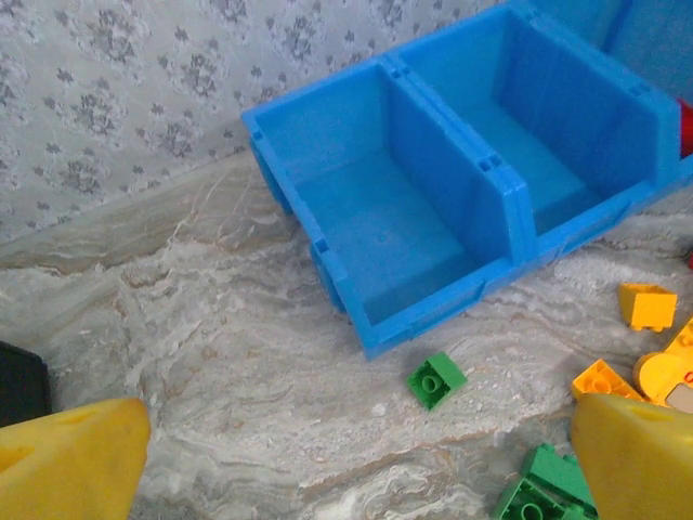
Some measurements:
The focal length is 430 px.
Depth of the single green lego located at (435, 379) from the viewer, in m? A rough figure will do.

0.34 m.

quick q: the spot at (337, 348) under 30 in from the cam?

Yes.

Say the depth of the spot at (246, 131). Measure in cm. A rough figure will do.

53 cm.

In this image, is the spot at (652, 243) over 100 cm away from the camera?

No.

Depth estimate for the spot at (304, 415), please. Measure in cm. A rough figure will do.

36 cm.

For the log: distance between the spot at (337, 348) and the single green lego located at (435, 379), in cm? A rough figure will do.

9 cm.

